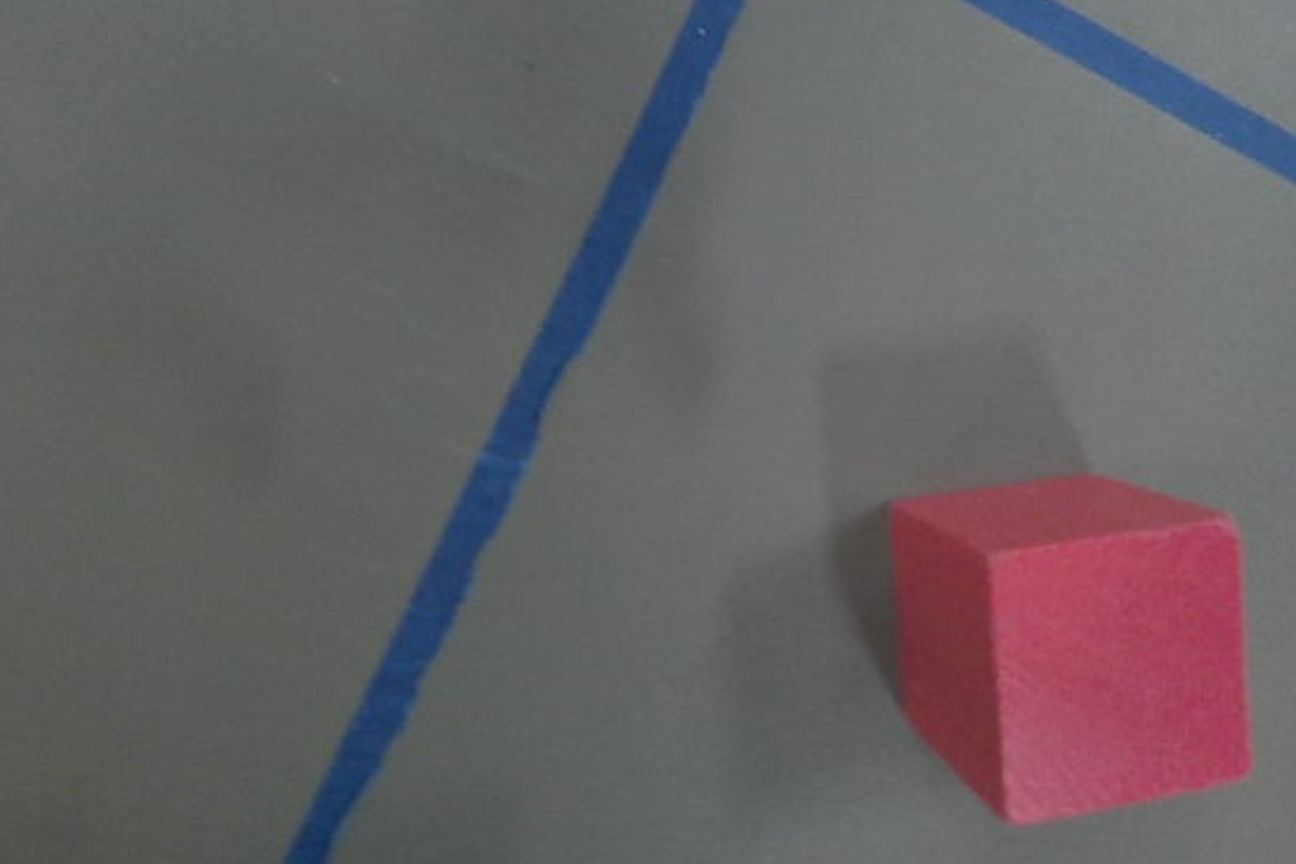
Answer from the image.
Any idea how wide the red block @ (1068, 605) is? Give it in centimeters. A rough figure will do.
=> approximately 7 cm
